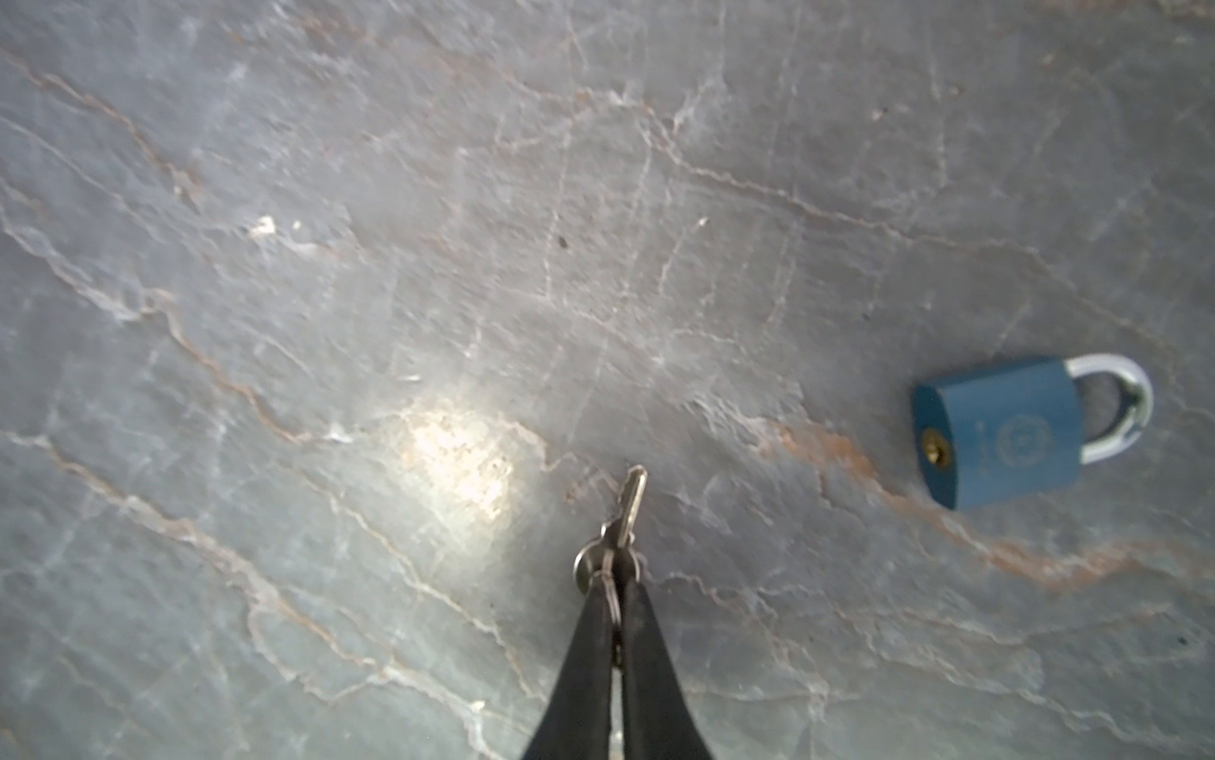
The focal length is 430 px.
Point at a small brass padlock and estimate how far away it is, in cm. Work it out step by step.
Location: (1002, 444)
Opposite edges: (1021, 361), (1049, 488)
Apparent span = sqrt((1049 - 1021)^2 + (488 - 361)^2) = 130 px
True span: about 2.4 cm
Depth = focal length * true span / apparent span = 430 * 2.4 / 130 = 7.9 cm
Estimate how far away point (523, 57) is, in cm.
8.6
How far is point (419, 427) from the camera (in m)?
0.095
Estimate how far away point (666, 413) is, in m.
0.093
